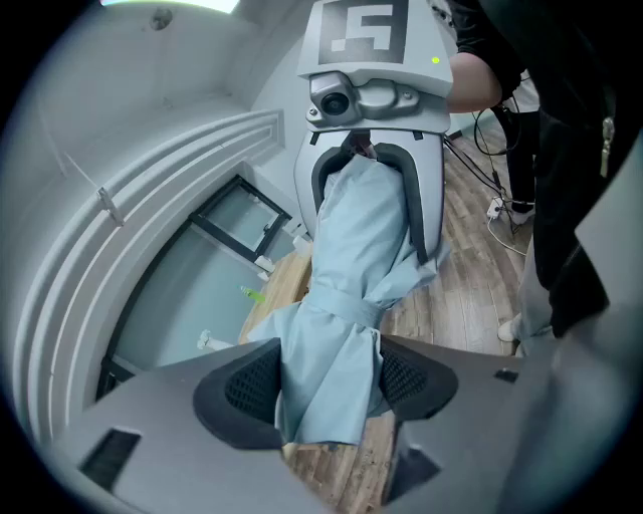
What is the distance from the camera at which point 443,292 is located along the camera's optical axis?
31.34 inches

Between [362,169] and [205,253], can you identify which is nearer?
[362,169]

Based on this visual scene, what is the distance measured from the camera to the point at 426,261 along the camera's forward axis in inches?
3.87

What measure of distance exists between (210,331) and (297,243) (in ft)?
3.876

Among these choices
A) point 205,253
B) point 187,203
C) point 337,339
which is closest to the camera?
point 337,339

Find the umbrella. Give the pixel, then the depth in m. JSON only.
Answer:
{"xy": [347, 262], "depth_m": 0.091}

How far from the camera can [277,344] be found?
0.079 m

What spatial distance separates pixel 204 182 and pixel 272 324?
1.754 meters

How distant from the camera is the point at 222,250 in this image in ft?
4.788

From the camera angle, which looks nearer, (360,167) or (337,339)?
(337,339)

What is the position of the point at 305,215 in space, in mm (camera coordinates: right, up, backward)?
(-15, 43, -139)

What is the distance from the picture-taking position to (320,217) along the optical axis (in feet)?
0.383

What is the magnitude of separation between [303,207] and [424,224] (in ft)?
0.331

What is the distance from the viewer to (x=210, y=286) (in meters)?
1.284

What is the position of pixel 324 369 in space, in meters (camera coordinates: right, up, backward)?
(0.001, -0.058, -0.072)

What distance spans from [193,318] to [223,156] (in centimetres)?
169.6

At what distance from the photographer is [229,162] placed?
140.0 centimetres

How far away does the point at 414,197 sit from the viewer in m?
0.087
